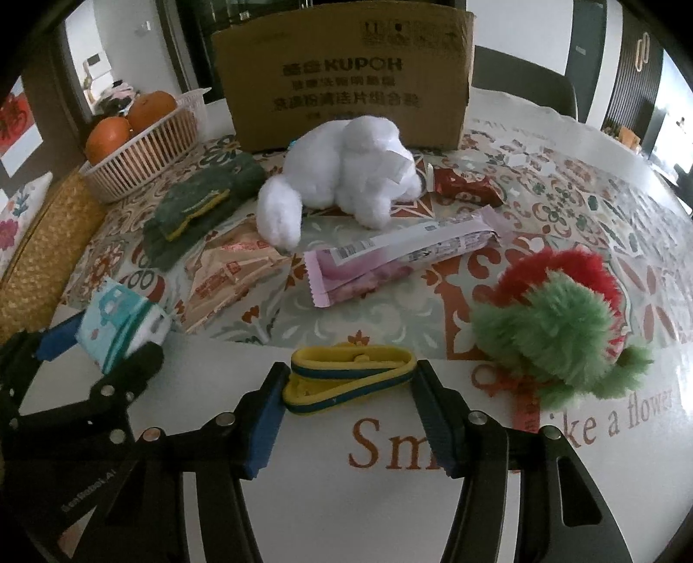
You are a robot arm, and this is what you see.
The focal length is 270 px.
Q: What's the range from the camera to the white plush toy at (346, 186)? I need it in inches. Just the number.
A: 6.1
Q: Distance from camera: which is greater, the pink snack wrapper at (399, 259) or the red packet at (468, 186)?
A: red packet
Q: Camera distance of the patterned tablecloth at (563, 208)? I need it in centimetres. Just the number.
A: 18.3
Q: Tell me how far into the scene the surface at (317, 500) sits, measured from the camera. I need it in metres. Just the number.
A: 0.095
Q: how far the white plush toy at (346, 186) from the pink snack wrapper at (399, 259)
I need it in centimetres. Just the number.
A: 6.0
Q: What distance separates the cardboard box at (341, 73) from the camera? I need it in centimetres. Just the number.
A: 16.7
